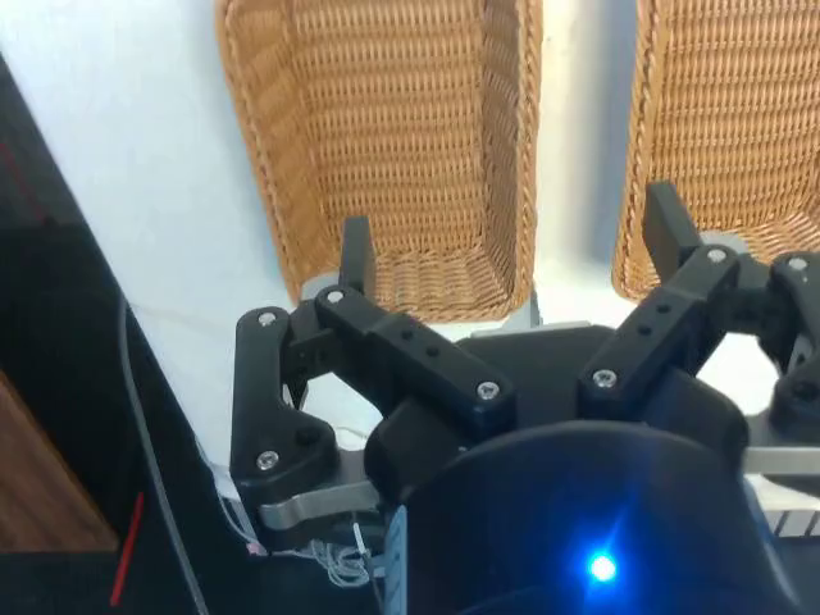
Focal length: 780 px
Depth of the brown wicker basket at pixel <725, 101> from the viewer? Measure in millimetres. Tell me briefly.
The brown wicker basket at pixel <725, 101> lies at roughly 562 millimetres from the camera.
